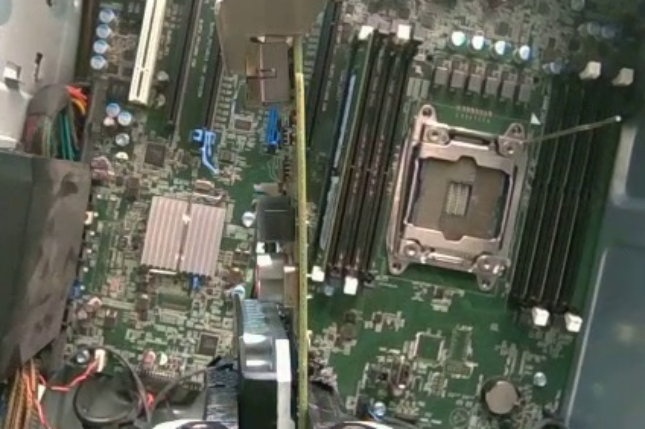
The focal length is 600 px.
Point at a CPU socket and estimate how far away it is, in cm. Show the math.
Location: (458, 177)
Opposite edges: (445, 267), (468, 129)
Size in the image = sqrt((468 - 445)^2 + (267 - 129)^2) = 140 px
Real size: about 8.4 cm
Distance from the camera = focal length * real size / size in the image = 600 * 8.4 / 140 = 36.0 cm
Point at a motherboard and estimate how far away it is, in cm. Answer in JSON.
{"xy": [469, 50], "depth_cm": 35.6}
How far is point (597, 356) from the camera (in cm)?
34.6
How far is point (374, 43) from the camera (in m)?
0.348
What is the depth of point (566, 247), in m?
0.361
